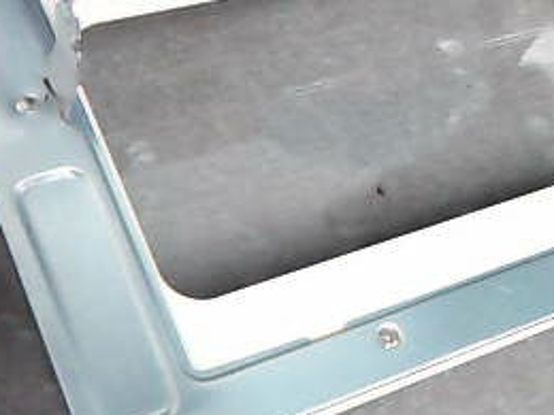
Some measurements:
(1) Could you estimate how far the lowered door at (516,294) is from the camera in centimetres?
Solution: 28.2 cm
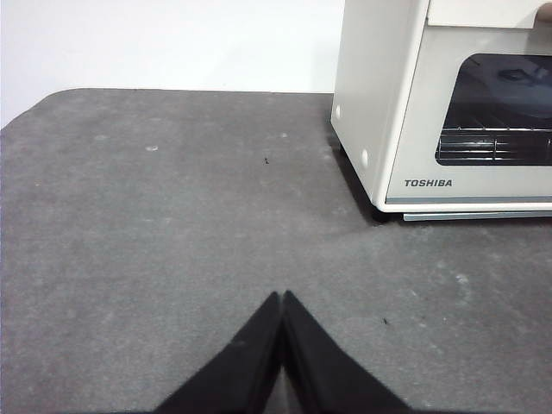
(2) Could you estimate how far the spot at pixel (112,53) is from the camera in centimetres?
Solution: 66.0 cm
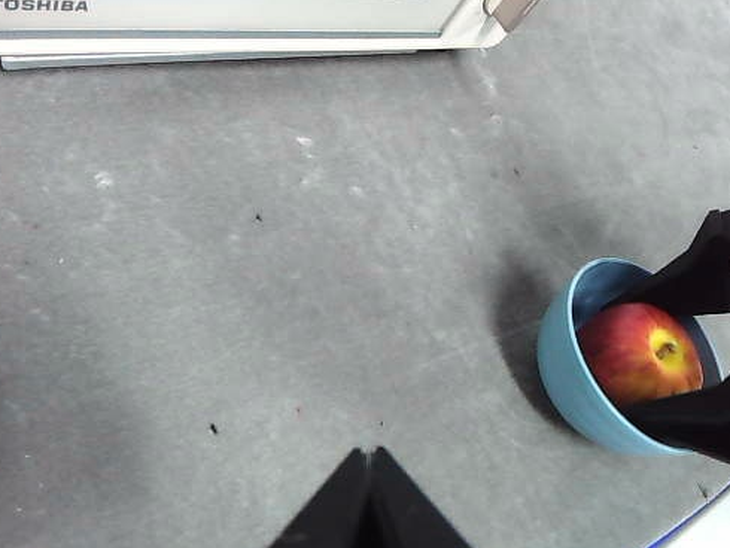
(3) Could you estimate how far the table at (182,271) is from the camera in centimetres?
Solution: 34.0 cm
